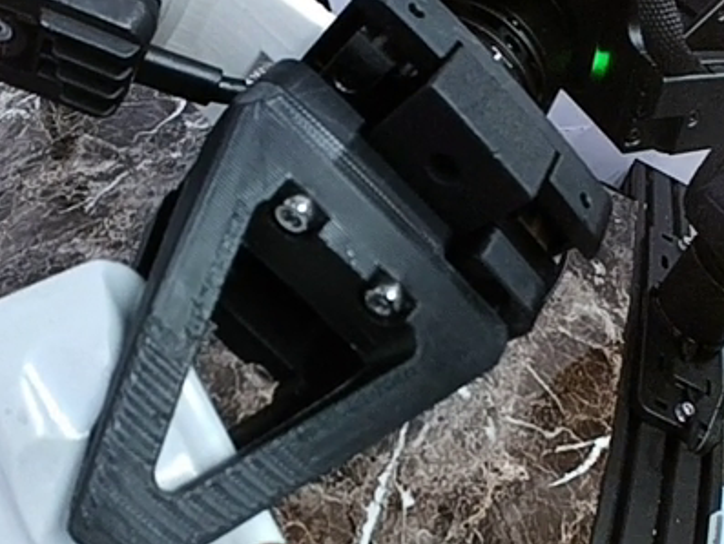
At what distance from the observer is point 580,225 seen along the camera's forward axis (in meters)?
0.109

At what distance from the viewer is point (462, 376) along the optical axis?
0.109m

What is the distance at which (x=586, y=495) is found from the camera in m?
0.317

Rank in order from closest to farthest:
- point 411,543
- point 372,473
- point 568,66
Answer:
point 568,66
point 411,543
point 372,473

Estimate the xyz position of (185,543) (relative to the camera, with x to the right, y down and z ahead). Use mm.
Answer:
(-26, 42, 87)

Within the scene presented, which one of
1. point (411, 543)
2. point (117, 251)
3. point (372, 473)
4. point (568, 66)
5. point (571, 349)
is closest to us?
point (568, 66)

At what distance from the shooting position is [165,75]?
12.6cm

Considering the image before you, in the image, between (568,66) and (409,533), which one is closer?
(568,66)

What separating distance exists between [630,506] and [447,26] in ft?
1.001

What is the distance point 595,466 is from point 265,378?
0.635 ft

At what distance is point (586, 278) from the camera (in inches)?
17.36

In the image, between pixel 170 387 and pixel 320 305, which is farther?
pixel 320 305

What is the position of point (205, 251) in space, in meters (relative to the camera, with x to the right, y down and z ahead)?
(-0.024, -0.003, 0.095)

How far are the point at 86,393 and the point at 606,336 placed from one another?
14.83 inches

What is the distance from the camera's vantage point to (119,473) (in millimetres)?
84

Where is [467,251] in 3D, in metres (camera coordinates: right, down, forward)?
(0.019, -0.004, 0.110)

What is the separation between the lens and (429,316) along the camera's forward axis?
108mm

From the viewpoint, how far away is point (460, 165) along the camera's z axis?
0.105 metres

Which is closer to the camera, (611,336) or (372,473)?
(372,473)

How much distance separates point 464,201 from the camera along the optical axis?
10.9 cm

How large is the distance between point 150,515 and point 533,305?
0.075m

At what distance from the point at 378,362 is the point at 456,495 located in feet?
0.716

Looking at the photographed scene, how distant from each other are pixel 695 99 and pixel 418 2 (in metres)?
0.119
